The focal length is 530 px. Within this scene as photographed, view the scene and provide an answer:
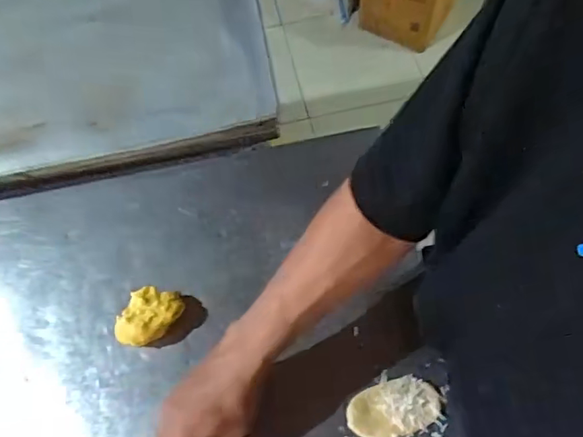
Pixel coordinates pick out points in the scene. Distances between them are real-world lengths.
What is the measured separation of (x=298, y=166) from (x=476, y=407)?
346 mm

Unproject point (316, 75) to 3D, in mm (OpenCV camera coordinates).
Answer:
(91, -496, 1890)

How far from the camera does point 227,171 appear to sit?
2.158ft

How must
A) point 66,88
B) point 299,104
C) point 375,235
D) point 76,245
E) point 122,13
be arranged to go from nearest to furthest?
point 375,235
point 76,245
point 66,88
point 122,13
point 299,104

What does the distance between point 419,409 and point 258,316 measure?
20.4cm

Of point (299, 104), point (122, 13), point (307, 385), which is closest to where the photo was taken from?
point (307, 385)

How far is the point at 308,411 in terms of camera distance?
1.764 feet

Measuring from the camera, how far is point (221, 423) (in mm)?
461

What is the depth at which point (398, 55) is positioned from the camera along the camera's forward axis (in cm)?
182.3

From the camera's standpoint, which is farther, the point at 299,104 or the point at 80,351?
the point at 299,104

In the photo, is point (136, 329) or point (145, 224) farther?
point (145, 224)

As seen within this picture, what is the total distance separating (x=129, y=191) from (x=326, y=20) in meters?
1.334

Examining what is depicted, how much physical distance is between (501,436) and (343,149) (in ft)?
1.237

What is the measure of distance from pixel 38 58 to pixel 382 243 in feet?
1.856

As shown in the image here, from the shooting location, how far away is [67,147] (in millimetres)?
661

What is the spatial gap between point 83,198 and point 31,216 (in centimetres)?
6.4

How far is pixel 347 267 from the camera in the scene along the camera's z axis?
1.406 ft

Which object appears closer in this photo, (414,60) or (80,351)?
(80,351)

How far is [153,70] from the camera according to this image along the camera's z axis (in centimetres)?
72.9

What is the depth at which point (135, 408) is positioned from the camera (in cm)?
54.7

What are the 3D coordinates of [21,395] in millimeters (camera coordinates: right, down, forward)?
(-297, 196, 579)

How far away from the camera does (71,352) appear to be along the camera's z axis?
58.5 cm

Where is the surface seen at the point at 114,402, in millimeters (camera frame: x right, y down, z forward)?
(-188, 197, 555)
